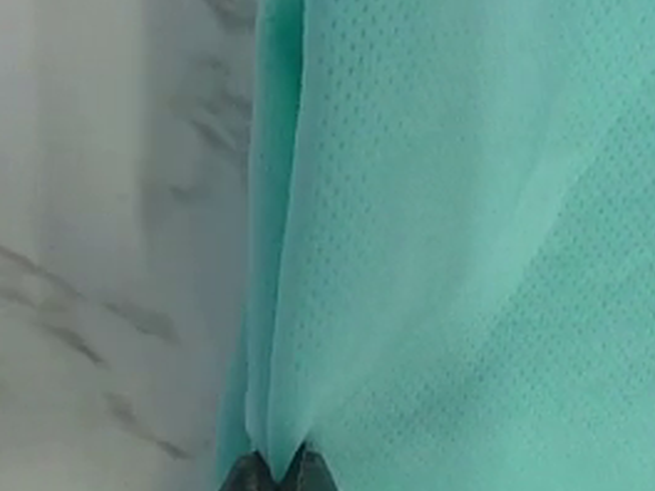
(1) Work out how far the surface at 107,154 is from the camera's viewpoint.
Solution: I'd estimate 5.7 inches.
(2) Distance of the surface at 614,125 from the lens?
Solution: The depth is 6.2 inches.
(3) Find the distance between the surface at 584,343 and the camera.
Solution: Roughly 6.6 inches.
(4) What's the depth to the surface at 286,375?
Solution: Around 5.6 inches.
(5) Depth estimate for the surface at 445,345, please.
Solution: Somewhere near 6.2 inches.
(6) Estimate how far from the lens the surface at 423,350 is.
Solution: I'd estimate 6.1 inches.
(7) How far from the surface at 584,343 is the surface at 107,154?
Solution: roughly 3.3 inches
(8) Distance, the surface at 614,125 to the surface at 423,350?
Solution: Just about 1.8 inches.
